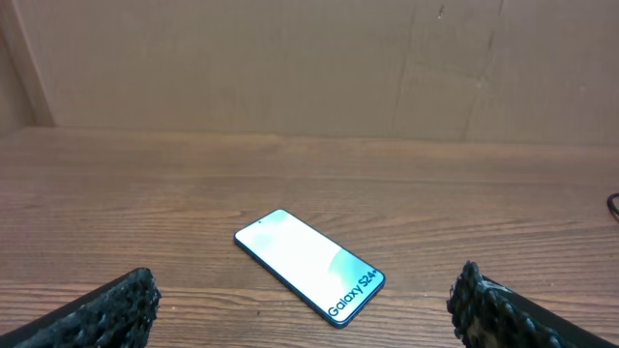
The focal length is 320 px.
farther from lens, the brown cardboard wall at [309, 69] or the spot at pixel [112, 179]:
the brown cardboard wall at [309, 69]
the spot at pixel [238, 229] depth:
36.9cm
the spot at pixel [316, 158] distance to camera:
53.3cm
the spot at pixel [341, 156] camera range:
54.3cm
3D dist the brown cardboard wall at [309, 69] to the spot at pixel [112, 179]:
36.5cm
